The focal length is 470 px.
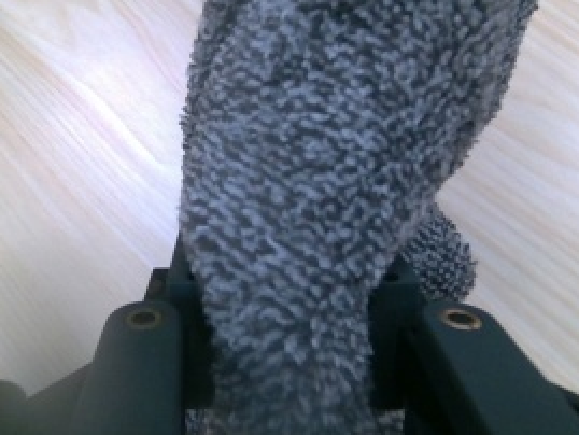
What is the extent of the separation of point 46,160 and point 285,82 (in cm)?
14.2

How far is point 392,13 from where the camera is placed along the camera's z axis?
72mm

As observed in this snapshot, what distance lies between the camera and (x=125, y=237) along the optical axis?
0.172 m

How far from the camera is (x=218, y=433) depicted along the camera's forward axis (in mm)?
77

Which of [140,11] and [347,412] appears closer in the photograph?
[347,412]

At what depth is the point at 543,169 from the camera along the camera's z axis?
202mm

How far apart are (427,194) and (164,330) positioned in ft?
0.160

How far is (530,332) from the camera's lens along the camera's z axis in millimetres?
178

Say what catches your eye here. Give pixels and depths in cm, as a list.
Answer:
- cloth (315, 151): 7.3 cm

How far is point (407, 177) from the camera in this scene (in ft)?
0.255

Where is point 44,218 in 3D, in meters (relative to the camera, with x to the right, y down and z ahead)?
(-0.095, 0.000, 0.170)

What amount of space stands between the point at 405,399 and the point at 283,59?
0.059 m

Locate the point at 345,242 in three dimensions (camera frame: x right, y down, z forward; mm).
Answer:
(8, 4, 74)

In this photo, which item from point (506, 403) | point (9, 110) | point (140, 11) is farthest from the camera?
point (140, 11)

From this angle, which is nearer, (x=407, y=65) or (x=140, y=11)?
(x=407, y=65)

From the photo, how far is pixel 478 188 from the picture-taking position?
19.6 cm

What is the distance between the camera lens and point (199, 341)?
7.7cm
